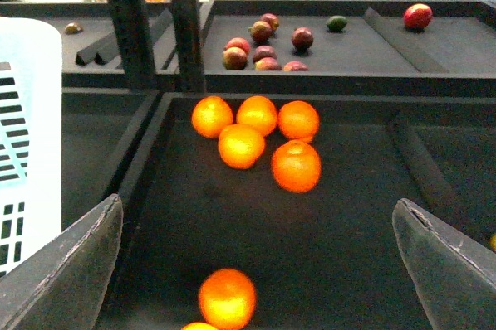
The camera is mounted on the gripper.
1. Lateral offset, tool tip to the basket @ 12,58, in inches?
About 7.8 in to the left, I think.
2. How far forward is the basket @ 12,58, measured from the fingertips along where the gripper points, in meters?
Roughly 0.206 m.
